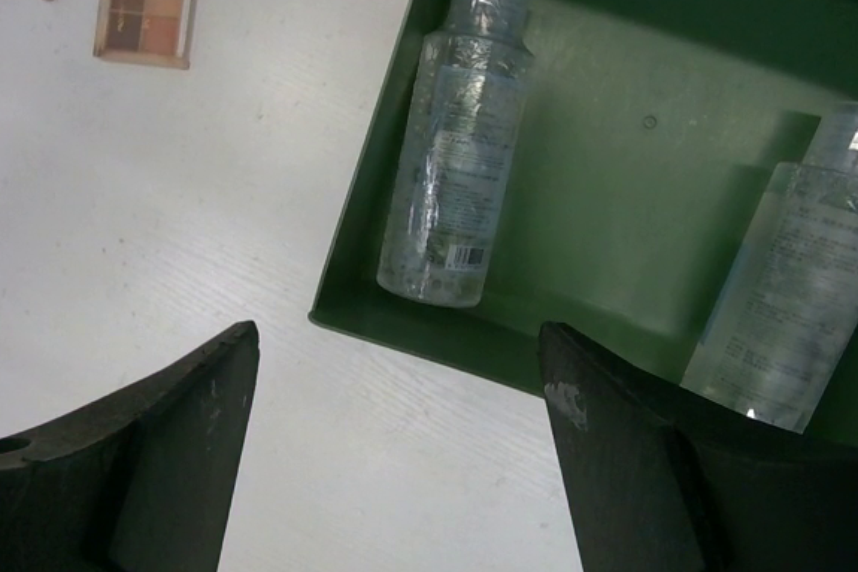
Operator: The green drawer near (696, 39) sideways from the fingers: how far?
Robot: Maybe 113 millimetres to the right.
Operator: Does the brown palette near (148, 0) appear on the left or right relative to the tool tip?
Robot: My answer: left.
Operator: how far till the fingertips are even with the brown palette near (148, 0)
Robot: The brown palette near (148, 0) is 313 millimetres ahead.
Operator: Report the distance the green drawer lies ahead of the fingertips along the gripper's heading.
Robot: 120 millimetres in the pointing direction.
